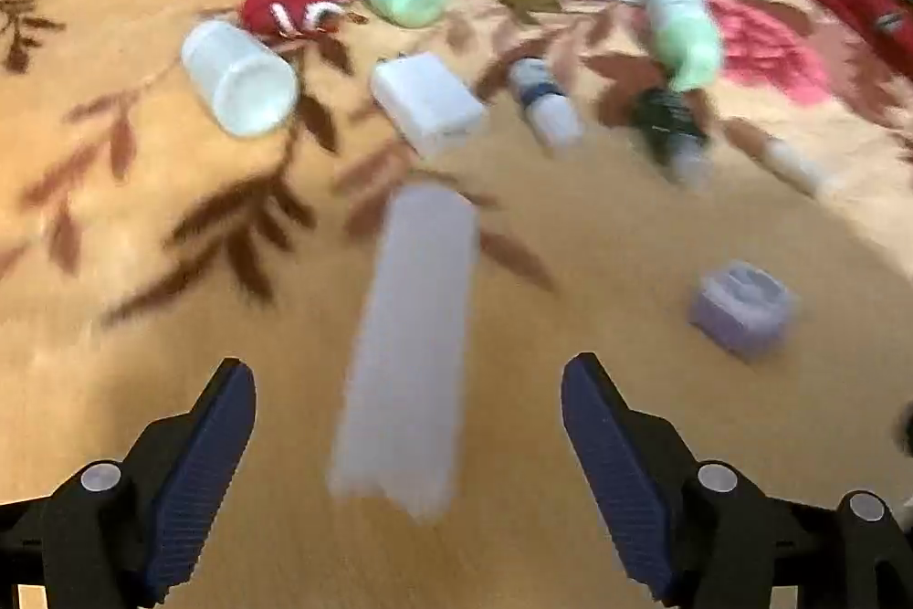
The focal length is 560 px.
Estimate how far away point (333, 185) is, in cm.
24.9
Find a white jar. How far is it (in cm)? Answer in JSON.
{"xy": [239, 75], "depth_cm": 23.5}
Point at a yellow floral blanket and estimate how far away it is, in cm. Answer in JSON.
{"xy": [43, 276], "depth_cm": 19.3}
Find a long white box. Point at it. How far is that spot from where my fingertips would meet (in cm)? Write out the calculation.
Where the fingertips would meet: at (410, 376), depth ≈ 13.1 cm
Long white box: at (408, 349), depth ≈ 17.8 cm
Ahead = object depth - fingertip depth = 17.8 - 13.1 = 4.7 cm
Right of the fingertips ≈ -0.1 cm
Down from the fingertips ≈ 0.4 cm
Total distance = √(ahead² + right² + down²) = √(4.7² + (-0.1)² + 0.4²) = 4.7 cm
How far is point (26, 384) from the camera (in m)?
0.152
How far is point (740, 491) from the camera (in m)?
0.068
